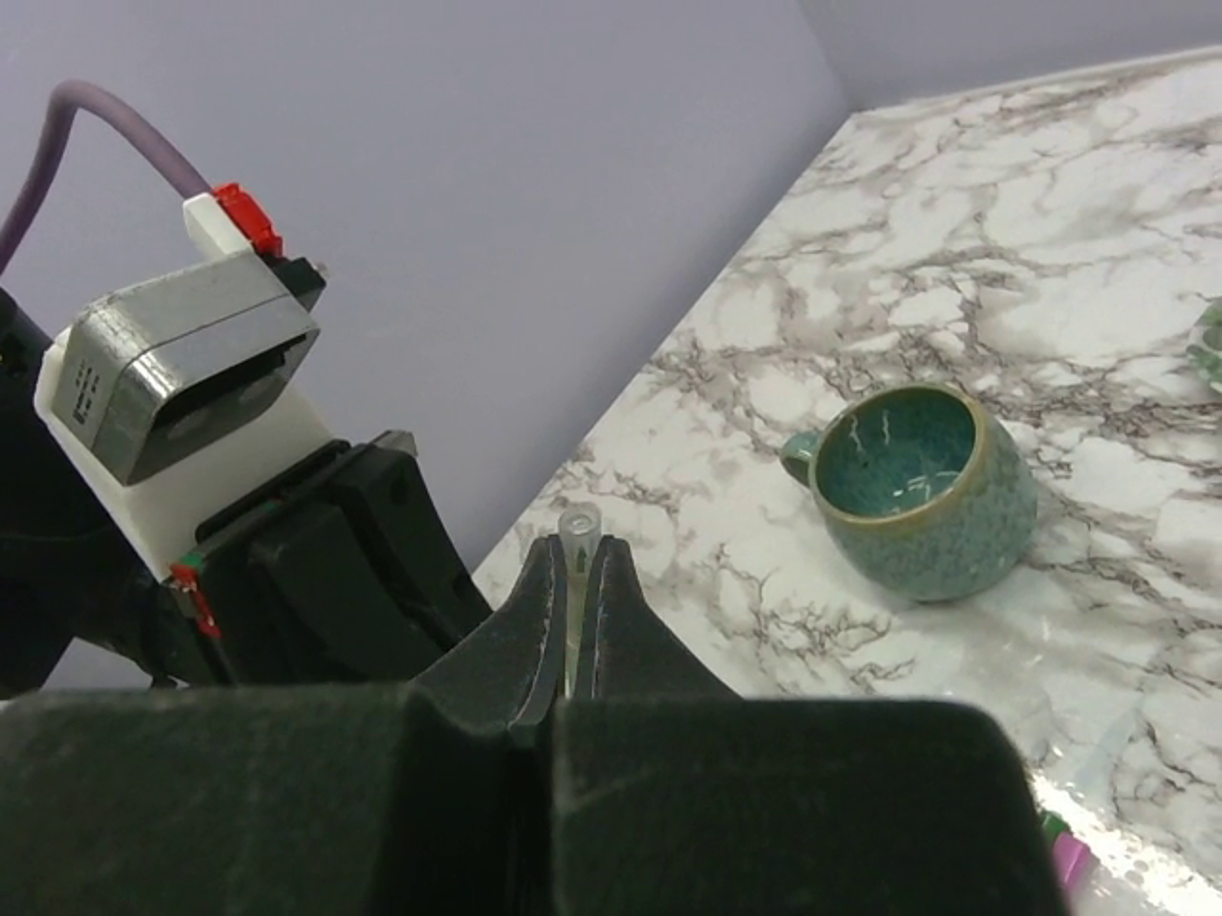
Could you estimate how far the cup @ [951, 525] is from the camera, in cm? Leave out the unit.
35.2

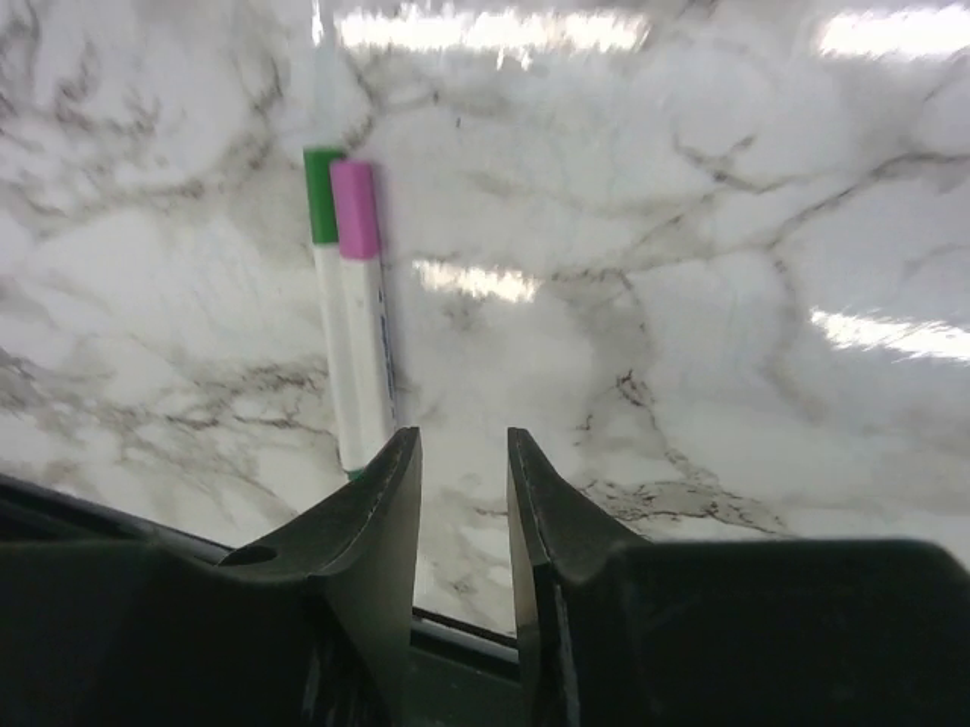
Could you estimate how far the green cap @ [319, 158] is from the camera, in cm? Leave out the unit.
18.7

